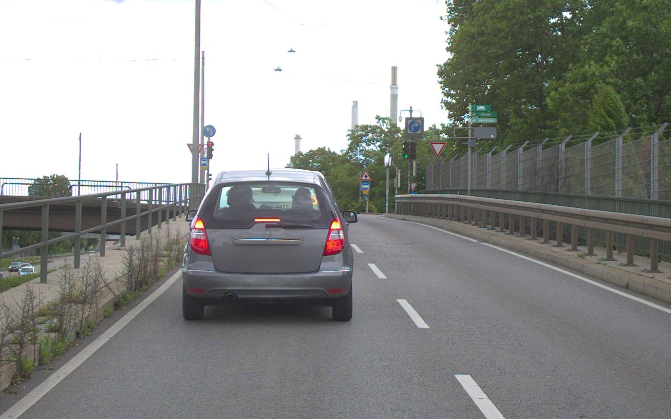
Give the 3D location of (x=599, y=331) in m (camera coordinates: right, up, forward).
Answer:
(2.68, -1.24, 13.30)

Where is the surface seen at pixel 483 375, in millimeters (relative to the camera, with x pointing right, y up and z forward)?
(1173, -1308, 10382)

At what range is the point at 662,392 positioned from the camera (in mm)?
9647

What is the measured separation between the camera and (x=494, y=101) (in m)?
47.8

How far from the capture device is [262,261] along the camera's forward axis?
13.1 m

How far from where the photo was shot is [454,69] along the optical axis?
166 feet

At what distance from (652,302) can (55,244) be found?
24.5ft

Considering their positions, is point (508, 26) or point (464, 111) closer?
point (508, 26)

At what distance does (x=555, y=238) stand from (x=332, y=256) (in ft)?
47.8

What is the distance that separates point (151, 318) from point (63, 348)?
3263 millimetres

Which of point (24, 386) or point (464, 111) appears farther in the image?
point (464, 111)

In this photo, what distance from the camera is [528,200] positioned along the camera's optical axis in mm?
33840

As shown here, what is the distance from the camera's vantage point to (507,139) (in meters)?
46.6

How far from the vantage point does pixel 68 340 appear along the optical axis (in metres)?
10.9

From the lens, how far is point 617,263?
21430 mm

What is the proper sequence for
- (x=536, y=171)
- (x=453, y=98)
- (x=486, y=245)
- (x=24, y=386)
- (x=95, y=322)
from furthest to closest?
1. (x=453, y=98)
2. (x=536, y=171)
3. (x=486, y=245)
4. (x=95, y=322)
5. (x=24, y=386)

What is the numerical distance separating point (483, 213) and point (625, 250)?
19.1 meters

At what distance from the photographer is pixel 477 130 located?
48.8 m

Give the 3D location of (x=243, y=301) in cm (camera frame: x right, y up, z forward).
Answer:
(-90, -90, 1293)

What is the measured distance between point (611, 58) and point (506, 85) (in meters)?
6.13

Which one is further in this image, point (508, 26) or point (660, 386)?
point (508, 26)

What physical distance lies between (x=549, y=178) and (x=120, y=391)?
23827 mm

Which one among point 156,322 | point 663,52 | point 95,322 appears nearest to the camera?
point 95,322
